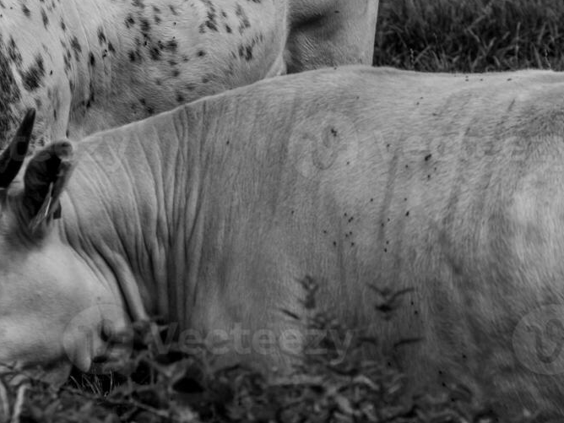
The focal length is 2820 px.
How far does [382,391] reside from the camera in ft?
21.7

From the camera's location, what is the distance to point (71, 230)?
29.3 ft

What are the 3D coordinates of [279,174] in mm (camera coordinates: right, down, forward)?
(-9, -113, 8625)

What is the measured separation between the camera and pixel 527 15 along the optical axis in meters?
16.0

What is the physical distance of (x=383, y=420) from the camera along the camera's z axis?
6418 millimetres

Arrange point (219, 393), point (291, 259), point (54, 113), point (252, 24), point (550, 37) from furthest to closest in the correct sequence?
point (550, 37) → point (252, 24) → point (54, 113) → point (291, 259) → point (219, 393)

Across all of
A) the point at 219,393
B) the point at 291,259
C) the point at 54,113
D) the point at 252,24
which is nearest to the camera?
the point at 219,393

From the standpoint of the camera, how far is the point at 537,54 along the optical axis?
1525 centimetres

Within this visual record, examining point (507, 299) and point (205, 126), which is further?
point (205, 126)

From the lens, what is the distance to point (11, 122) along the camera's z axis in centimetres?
1045

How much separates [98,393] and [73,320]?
0.32 m

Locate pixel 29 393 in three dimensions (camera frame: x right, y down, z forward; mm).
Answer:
(-626, 454, 7009)

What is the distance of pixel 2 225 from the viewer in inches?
330

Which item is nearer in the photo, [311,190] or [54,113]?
[311,190]

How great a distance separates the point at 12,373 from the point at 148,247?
193cm

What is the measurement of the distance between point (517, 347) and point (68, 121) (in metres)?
4.16

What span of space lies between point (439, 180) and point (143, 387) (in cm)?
151

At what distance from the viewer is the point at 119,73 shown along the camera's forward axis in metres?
11.8

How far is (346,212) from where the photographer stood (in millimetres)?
8252

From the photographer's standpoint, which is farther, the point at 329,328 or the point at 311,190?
the point at 311,190

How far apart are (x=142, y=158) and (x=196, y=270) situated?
61 centimetres

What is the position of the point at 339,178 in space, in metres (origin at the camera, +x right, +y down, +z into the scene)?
(0.17, -0.10, 8.38)

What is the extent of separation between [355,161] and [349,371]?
6.27 ft
